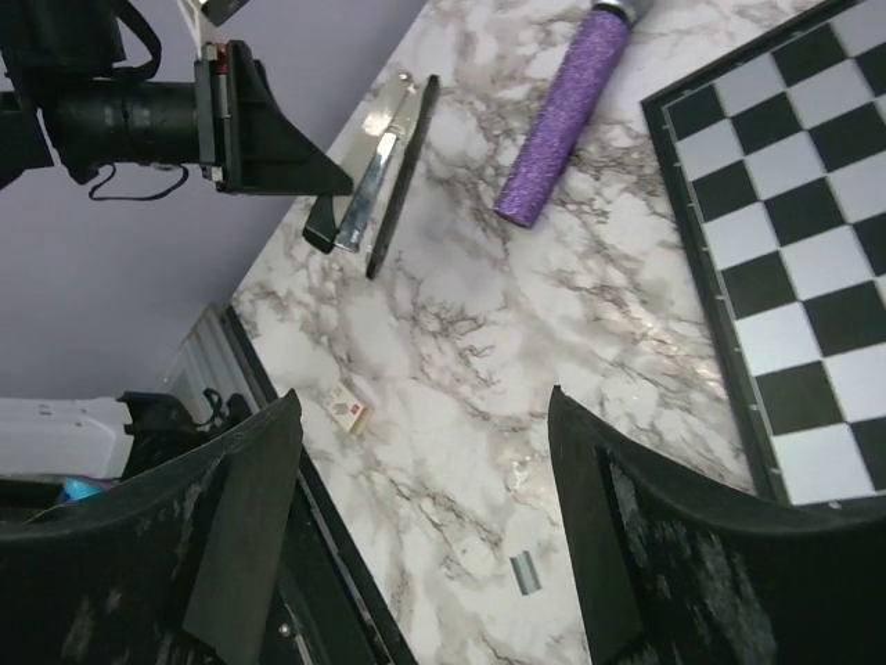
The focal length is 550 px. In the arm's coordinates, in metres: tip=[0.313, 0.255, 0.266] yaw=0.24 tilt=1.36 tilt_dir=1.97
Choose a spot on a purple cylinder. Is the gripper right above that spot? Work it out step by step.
Purple cylinder: pixel (598, 45)
Going straight down, the gripper lands at: (682, 503)
Gap right in the image ≈ 0.014 m, ignoring height (the point only appears left of the landing spot because of the viewpoint)
Gap up in the image ≈ 0.352 m
Image right, in the arm's axes = (cos(yaw), sin(yaw)) = (cos(0.24), sin(0.24)) = (0.971, 0.238)
Image up, in the arm's axes = (-sin(yaw), cos(yaw)) = (-0.238, 0.971)
Move = gap right · image right + gap up · image up = 0.014 · (0.971, 0.238) + 0.352 · (-0.238, 0.971) = (-0.070, 0.345) m
Goal = tip + move = (0.313, 0.255) + (-0.070, 0.345) = (0.243, 0.600) m
Length of the move = √((-0.070)² + 0.345²) = 0.352 m
Lined up (within 0.02 m)? 0.352 ≥ 0.02, so no
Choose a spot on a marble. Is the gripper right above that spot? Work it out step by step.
Marble: pixel (485, 312)
Going straight down, the gripper lands at: (682, 503)
Gap right in the image ≈ -0.134 m
Gap up in the image ≈ 0.172 m
Image right, in the arm's axes = (cos(yaw), sin(yaw)) = (cos(0.24), sin(0.24)) = (0.971, 0.238)
Image up, in the arm's axes = (-sin(yaw), cos(yaw)) = (-0.238, 0.971)
Move = gap right · image right + gap up · image up = -0.134 · (0.971, 0.238) + 0.172 · (-0.238, 0.971) = (-0.171, 0.135) m
Goal = tip + move = (0.313, 0.255) + (-0.171, 0.135) = (0.142, 0.390) m
Length of the move = √((-0.171)² + 0.135²) = 0.218 m
Lined up (within 0.02 m)? 0.218 ≥ 0.02, so no
